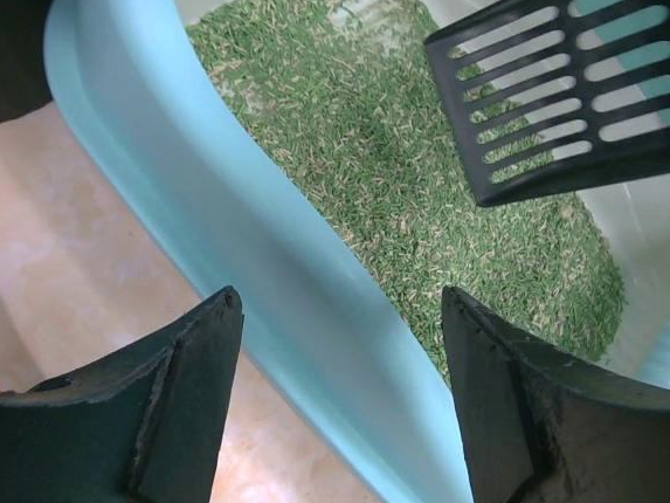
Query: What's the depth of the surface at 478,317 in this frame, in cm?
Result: About 11 cm.
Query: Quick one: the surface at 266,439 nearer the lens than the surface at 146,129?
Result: No.
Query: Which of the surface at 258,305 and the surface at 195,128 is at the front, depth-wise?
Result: The surface at 195,128.
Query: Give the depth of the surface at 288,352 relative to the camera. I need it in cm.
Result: About 21 cm.
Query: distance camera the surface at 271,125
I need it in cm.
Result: About 32 cm.
